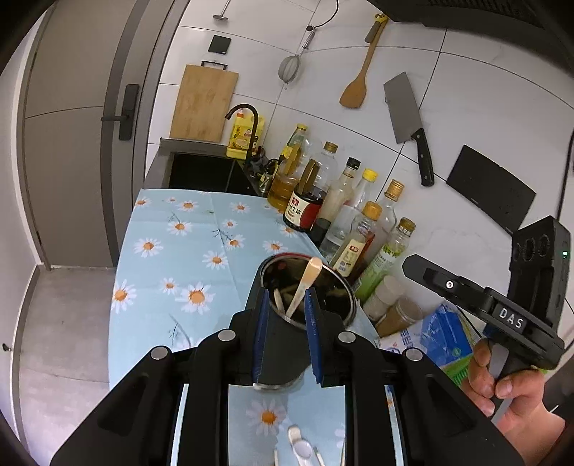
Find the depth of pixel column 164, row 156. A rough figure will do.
around 79 centimetres

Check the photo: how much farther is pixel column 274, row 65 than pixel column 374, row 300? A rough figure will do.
around 42 centimetres

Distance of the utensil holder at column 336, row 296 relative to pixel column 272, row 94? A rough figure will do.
around 105 centimetres

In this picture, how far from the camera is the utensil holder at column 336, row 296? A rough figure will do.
around 24 centimetres

